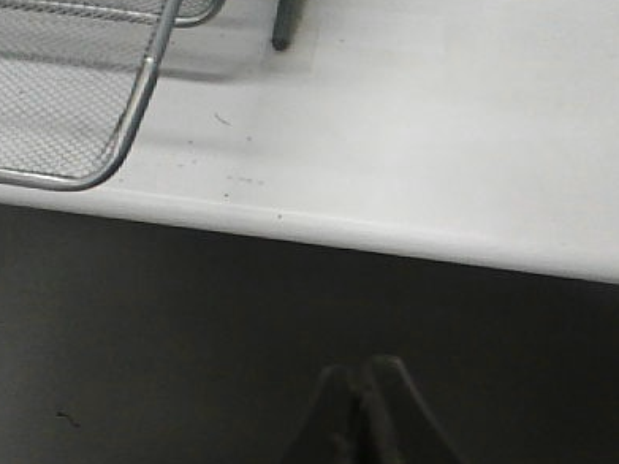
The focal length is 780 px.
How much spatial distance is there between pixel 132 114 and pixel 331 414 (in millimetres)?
254

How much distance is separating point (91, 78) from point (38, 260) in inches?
33.02

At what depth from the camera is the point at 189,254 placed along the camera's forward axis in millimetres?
1113

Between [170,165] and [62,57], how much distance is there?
10.4cm

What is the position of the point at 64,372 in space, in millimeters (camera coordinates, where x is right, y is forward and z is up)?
(-357, 1173, -205)

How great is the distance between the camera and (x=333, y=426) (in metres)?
0.092

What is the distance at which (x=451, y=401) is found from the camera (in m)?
1.077

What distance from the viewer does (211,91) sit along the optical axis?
0.452m

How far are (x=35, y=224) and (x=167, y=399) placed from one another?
13.17 inches

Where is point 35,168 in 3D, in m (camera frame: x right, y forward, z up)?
(-0.150, 0.440, 0.035)

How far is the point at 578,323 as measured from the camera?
3.544 feet

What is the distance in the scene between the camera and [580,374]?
3.505 feet

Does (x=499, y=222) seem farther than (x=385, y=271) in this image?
No

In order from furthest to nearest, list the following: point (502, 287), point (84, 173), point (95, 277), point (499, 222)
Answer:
point (95, 277), point (502, 287), point (499, 222), point (84, 173)

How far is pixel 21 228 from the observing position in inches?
47.62

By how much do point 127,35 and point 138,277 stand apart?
78.0 cm

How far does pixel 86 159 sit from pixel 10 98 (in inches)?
2.57

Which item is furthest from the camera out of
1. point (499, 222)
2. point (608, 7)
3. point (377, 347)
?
point (377, 347)

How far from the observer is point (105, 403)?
1147mm

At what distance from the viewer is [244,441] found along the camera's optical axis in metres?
1.099

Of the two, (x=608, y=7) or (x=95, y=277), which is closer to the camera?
(x=608, y=7)

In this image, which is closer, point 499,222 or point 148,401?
point 499,222

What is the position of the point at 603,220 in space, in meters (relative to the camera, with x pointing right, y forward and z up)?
(0.153, 0.397, 0.006)
